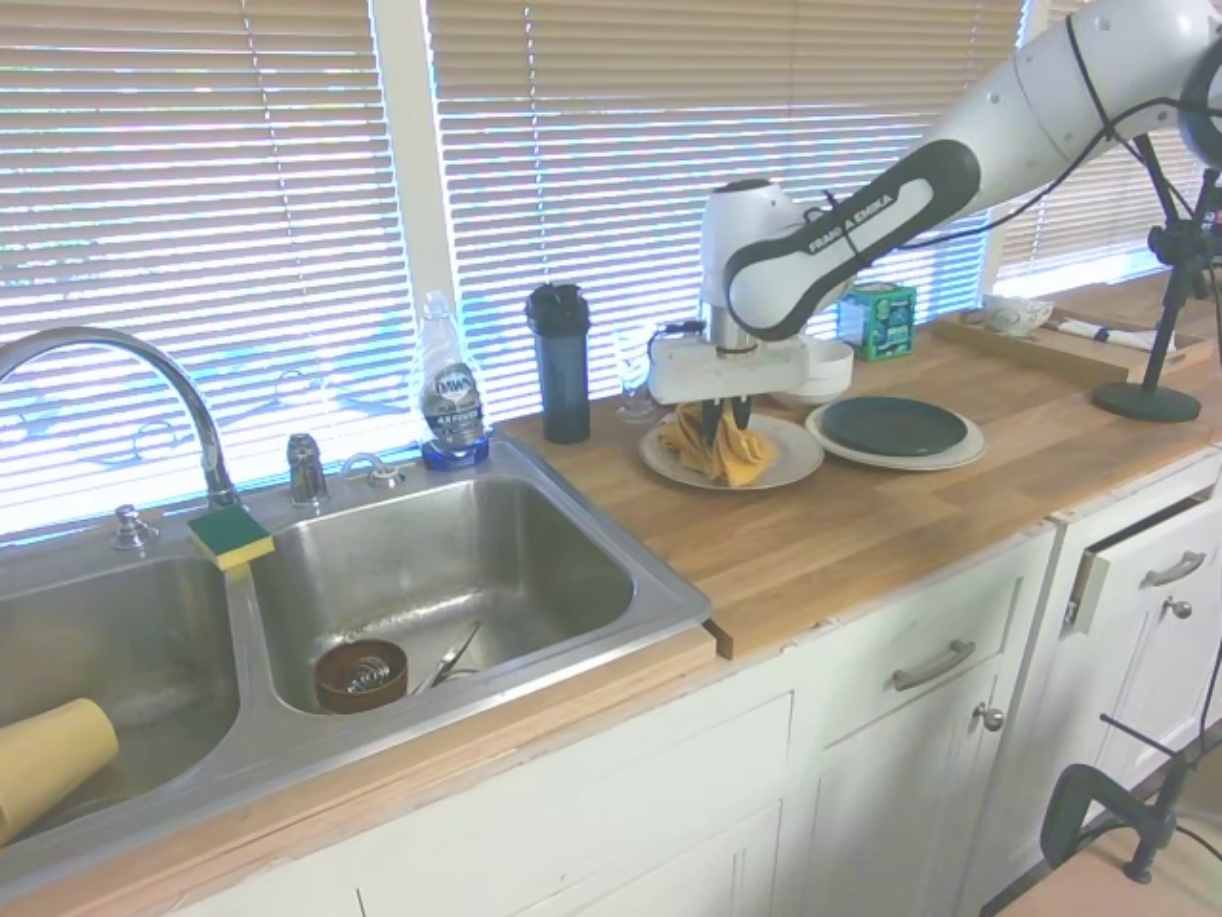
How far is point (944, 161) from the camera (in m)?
0.627
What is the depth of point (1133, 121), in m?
0.585
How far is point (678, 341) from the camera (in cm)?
90.8
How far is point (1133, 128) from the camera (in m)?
0.588
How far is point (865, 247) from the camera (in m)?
0.680
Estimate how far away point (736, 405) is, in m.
0.969
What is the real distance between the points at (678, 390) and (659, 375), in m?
0.034
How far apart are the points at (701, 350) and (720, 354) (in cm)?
2.6
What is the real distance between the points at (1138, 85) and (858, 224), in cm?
21.6
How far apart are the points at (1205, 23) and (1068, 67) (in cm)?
8.6
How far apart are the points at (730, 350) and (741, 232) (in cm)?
14.4
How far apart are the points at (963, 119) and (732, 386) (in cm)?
39.4
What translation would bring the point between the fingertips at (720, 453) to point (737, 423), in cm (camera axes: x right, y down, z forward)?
1.7, -3.9, -3.3
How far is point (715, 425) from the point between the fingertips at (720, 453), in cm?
5.5
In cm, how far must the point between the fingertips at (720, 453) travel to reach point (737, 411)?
7.0
